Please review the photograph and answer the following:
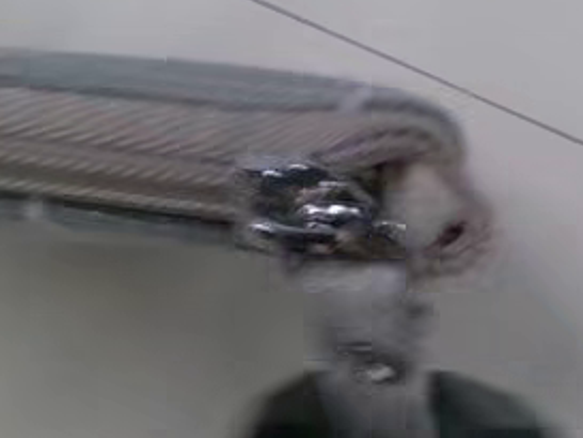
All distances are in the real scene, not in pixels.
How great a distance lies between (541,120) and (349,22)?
0.065m

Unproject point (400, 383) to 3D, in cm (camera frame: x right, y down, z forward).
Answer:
(1.1, 1.7, 8.6)

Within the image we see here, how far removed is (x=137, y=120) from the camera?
0.086 m

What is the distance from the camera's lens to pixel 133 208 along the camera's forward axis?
0.087 meters

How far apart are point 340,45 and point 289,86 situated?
0.161 metres

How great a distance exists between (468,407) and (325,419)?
14 mm

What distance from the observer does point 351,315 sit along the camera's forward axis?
0.286 feet

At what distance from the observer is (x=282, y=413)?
80 millimetres

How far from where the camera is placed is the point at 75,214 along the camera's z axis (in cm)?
8.9

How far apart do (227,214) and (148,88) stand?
0.052ft

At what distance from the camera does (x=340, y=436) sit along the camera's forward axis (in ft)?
0.255

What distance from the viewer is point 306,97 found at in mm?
91

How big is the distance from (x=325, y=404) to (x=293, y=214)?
0.76 inches

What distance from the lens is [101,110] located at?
0.285 ft

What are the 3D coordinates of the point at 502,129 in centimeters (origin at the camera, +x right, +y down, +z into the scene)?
(5.5, -2.3, 22.4)

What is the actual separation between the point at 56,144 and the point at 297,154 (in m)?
0.024

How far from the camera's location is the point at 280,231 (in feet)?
0.280

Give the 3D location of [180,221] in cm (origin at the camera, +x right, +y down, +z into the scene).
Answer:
(-1.1, 0.0, 8.7)
